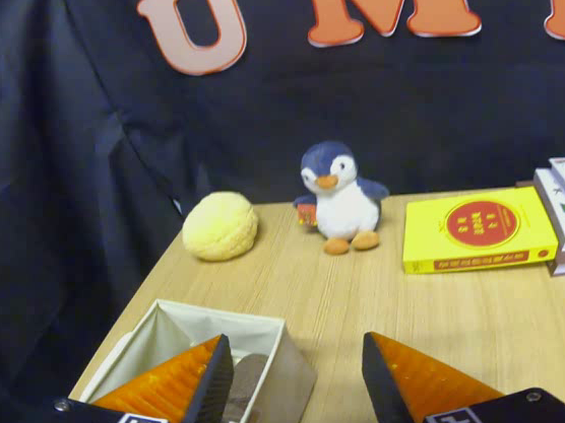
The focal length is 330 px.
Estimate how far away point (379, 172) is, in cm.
80.5
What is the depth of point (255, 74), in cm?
73.5
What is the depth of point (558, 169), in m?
0.516
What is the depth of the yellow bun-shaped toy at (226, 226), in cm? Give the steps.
Real span ≈ 15.2 cm
Edge pixels: (183, 226), (257, 226)
Span in the image = 257 - 183 = 74 px
Depth = focal length · real span / span in the image = 330 · 15.2 / 74 = 67.8 cm
